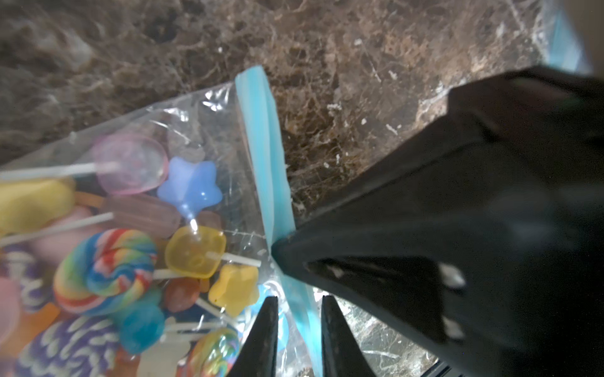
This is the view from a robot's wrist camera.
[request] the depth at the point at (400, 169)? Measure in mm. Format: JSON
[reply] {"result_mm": 62}
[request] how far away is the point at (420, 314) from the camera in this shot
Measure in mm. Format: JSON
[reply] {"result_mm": 71}
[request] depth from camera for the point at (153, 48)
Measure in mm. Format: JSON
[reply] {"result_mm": 79}
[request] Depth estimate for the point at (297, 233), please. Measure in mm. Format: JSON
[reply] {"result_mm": 80}
